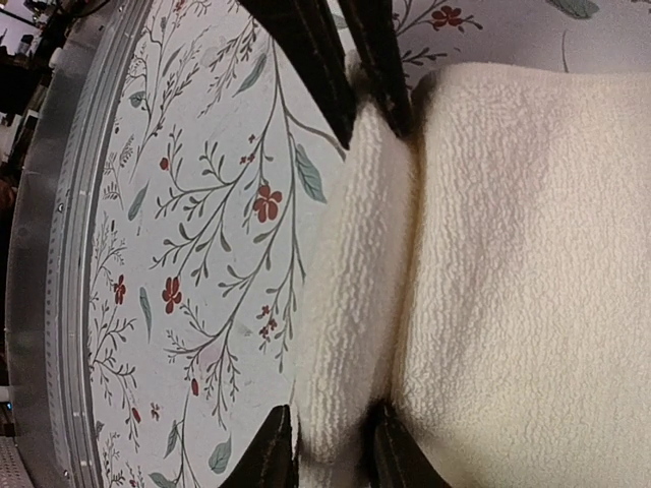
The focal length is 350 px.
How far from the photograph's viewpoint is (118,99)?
0.256m

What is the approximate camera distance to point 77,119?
31.9 centimetres

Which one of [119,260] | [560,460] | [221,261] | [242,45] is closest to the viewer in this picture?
[560,460]

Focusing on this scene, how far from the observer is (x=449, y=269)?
3.22 inches

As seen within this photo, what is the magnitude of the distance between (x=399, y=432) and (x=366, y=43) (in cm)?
8.9

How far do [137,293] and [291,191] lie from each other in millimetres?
120

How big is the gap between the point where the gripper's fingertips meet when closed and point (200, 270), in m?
0.093

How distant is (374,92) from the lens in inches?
3.07

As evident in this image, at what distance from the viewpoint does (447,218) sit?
8.3cm

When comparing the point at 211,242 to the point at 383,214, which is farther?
the point at 211,242

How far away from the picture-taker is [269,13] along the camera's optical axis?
62 millimetres

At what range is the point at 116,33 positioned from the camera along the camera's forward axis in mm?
320

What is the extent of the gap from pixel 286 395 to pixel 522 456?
8.4 cm

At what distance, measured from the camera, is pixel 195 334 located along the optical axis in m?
0.150

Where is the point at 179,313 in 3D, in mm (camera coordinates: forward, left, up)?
(158, 72, -35)

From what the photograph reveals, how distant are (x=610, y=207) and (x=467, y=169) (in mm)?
39

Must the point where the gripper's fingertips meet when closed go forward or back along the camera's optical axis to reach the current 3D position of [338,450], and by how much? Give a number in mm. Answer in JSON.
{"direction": "back", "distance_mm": 19}

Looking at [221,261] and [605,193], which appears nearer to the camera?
[605,193]

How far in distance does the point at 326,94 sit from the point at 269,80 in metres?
0.090

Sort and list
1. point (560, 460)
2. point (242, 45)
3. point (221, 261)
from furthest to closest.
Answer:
point (242, 45)
point (221, 261)
point (560, 460)

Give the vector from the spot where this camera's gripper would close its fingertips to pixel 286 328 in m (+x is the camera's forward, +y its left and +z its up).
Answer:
(0.031, 0.016, 0.020)

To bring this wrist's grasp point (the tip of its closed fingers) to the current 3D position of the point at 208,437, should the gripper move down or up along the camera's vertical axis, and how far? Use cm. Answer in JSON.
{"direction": "down", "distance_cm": 3.9}

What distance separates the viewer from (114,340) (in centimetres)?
19.3

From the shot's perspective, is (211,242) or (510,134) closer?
(510,134)

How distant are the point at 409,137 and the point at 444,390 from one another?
0.066 m

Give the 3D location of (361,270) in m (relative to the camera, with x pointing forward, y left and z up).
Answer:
(0.078, -0.008, -0.007)

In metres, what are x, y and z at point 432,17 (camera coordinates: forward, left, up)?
(0.112, -0.041, 0.087)
